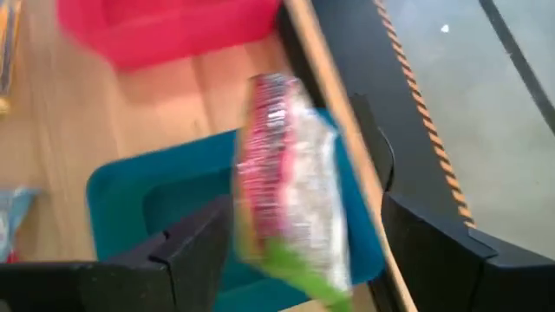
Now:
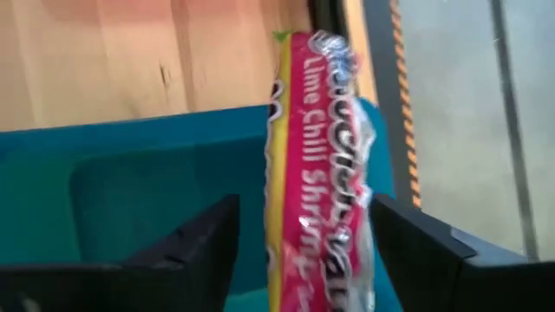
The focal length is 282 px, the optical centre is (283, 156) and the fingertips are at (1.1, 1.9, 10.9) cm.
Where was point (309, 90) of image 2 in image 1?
[260, 103]
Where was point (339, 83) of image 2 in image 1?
[280, 96]
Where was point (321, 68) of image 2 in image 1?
[267, 89]
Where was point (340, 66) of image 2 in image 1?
[280, 85]
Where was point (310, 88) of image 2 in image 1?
[261, 102]
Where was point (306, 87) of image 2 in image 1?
[259, 101]
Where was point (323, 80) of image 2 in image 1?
[269, 95]
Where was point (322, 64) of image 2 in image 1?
[267, 87]
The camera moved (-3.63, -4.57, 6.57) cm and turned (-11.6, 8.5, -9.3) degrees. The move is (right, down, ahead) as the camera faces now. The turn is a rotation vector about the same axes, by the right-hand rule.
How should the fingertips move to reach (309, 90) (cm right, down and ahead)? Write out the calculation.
Match in image 1: (260, 103)
Lens distortion: small
Without the rotation = (260, 103) rotated by (11.6, -8.5, 9.3) degrees = (229, 32)
Shift in x = 229 − 309 = -80 px
Pixels from centre = 229 − 283 = -54 px
Depth = (focal length × move right − pixels from centre × move ahead) ÷ shift = (282 × (-3.63) − (-54) × 6.57) ÷ (-80) = (-1023.66 − (-354.78)) ÷ (-80) = -668.88 ÷ (-80) = 8.4 cm
Right of the camera = (x − centre x) × depth ÷ focal length = (309 − 283) × 8.4 ÷ 282 = 0.8 cm
Down from the camera = (y − centre y) × depth ÷ focal length = (90 − 156) × 8.4 ÷ 282 = -2.0 cm
Offset = (right, down, depth) − fingertips = (0.8, -2.0, 8.4) − (1.1, 1.9, 10.9) = (-0.3, -3.9, -2.5) cm
Between the fingers? no
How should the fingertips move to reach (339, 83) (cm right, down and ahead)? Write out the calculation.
Match in image 1: (280, 96)
Lens distortion: small
Without the rotation = (280, 96) rotated by (11.6, -8.5, 9.3) degrees = (252, 29)
Shift in x = 252 − 339 = -87 px
Pixels from centre = 252 − 283 = -31 px
Depth = (focal length × move right − pixels from centre × move ahead) ÷ shift = (282 × (-3.63) − (-31) × 6.57) ÷ (-87) = (-1023.66 − (-203.67)) ÷ (-87) = -819.99 ÷ (-87) = 9.4 cm
Right of the camera = (x − centre x) × depth ÷ focal length = (339 − 283) × 9.4 ÷ 282 = 1.9 cm
Down from the camera = (y − centre y) × depth ÷ focal length = (83 − 156) × 9.4 ÷ 282 = -2.4 cm
Offset = (right, down, depth) − fingertips = (1.9, -2.4, 9.4) − (1.1, 1.9, 10.9) = (0.8, -4.3, -1.5) cm
Between the fingers? no
